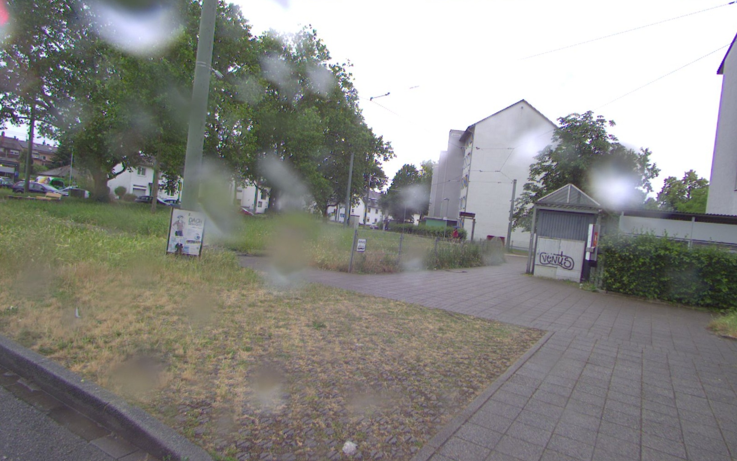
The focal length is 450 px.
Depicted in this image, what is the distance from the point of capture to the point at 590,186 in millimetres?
35903

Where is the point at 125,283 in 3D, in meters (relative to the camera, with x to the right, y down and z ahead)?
(-3.65, 0.77, 6.92)

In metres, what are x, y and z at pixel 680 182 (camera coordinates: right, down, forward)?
(48.67, -7.22, 68.82)

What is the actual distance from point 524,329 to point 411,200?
222ft

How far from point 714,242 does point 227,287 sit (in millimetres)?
12476

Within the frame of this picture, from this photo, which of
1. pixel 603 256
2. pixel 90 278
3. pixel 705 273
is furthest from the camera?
pixel 603 256

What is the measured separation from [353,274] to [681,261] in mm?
8410

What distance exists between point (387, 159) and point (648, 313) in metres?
40.1

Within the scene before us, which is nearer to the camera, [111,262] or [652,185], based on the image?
[111,262]

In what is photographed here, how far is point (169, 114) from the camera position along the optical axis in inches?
878

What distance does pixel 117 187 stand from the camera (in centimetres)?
7708

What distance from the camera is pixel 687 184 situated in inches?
2680

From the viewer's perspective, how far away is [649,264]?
1165 centimetres

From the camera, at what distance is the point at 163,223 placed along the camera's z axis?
670 inches

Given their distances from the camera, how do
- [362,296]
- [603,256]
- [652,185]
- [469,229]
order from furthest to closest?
[652,185]
[469,229]
[603,256]
[362,296]

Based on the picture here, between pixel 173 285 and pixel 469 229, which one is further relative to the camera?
pixel 469 229

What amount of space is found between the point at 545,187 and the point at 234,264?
39355 mm

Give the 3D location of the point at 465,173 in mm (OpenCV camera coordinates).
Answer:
(12902, -7333, 59789)

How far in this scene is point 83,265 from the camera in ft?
23.4

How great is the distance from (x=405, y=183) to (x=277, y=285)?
2674 inches

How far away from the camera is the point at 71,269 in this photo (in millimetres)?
6930

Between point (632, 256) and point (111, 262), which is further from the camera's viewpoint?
point (632, 256)

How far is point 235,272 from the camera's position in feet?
30.6
